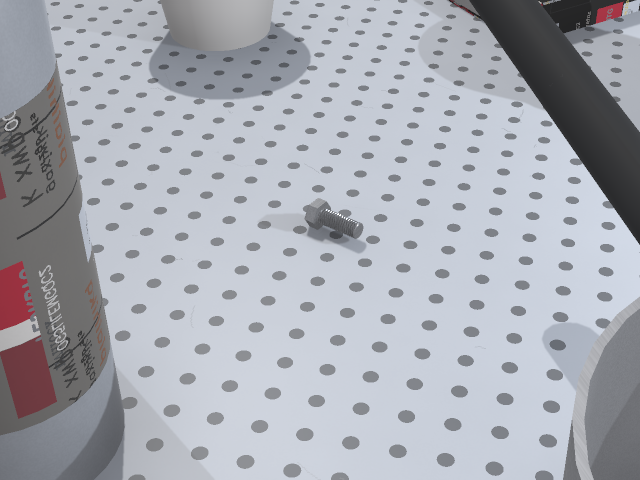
The spot at pixel (189,57) closer than 0.39m to the lens?
Answer:
no
How far from the spot at pixel (16,3) is the bolt seen at (331,219)? Give it in metres.
Answer:
0.231m
How far is the bolt seen at (331,219) from where the picture was taken? Give it in metres.
Answer:
0.475m
Depth to the spot at pixel (16,3), please. Give it in metres.
Answer:
0.266m
i need the depth for the spot at pixel (194,420)
Give it in metres.
Answer:
0.388m
Quick one: depth of the spot at pixel (413,203)? Give it in metres.
Answer:
0.498m
